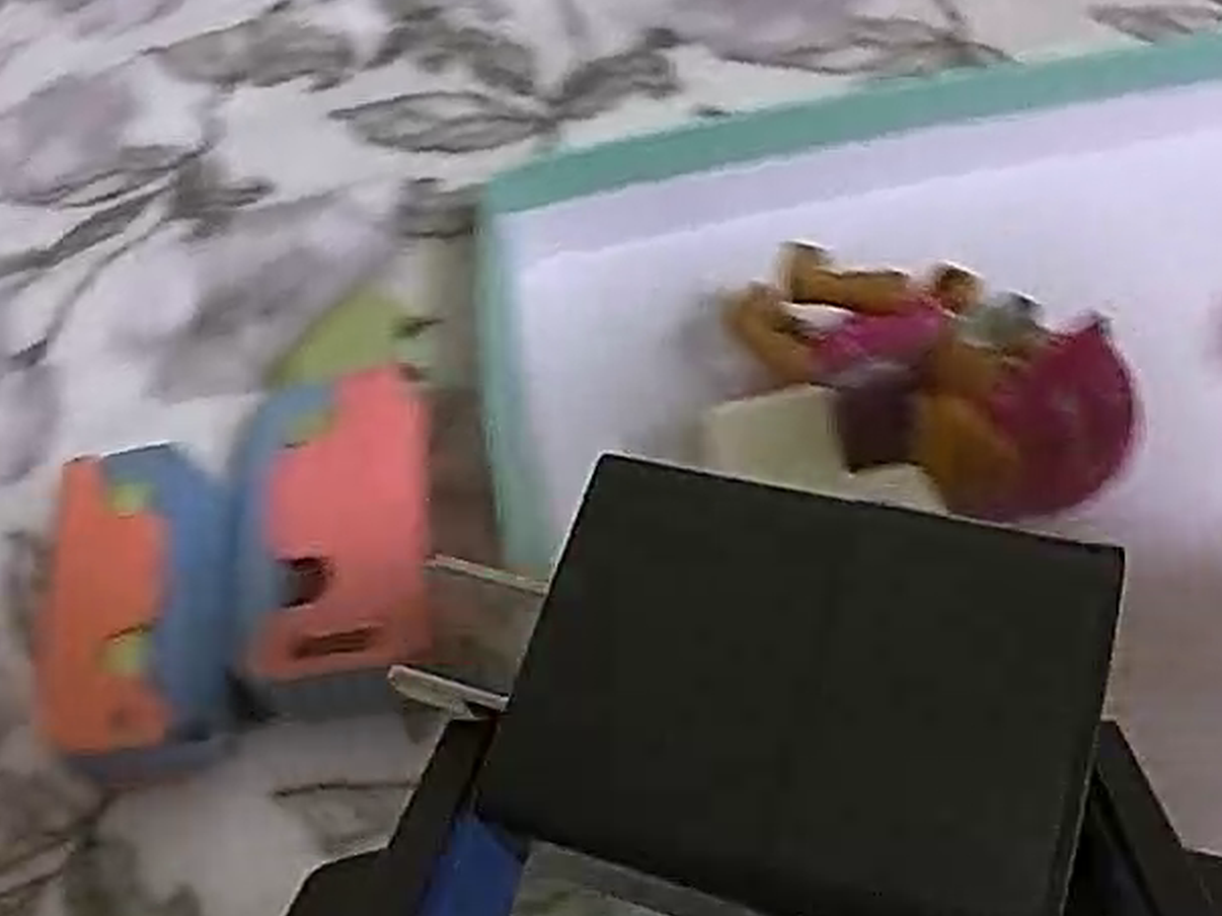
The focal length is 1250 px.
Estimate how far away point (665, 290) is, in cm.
28.2
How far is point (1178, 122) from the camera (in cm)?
30.2
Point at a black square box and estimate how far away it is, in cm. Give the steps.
Pixel: (815, 726)
Endpoints: (520, 671), (1085, 782)
Size in pixels = √((1085 - 520)² + (782 - 671)²) = 576 px
Real size ≈ 4.9 cm
Distance from the camera = focal length · real size / size in pixels = 1250 · 4.9 / 576 = 10.6 cm
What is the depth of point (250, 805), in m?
0.22
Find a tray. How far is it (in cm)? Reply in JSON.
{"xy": [1164, 187], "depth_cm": 29.5}
